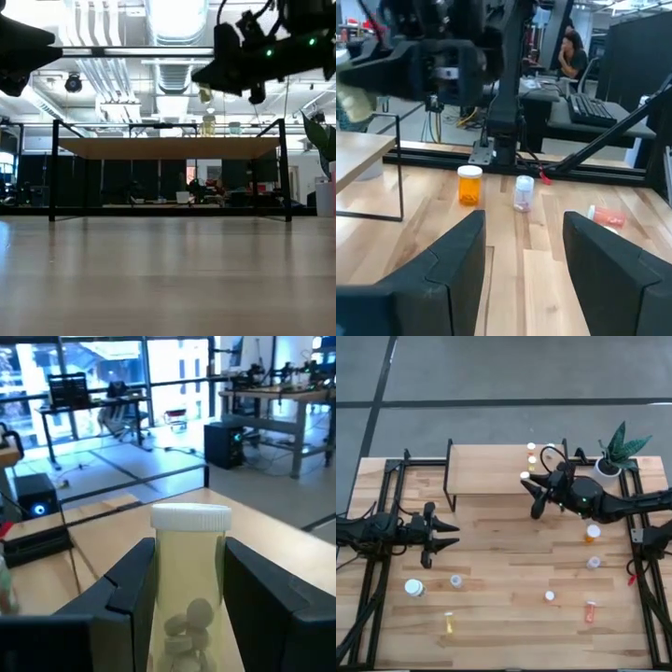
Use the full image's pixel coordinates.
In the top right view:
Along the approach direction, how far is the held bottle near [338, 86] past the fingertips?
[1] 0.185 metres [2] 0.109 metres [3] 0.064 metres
[1]
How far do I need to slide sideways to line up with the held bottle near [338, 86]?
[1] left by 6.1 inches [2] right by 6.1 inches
[1]
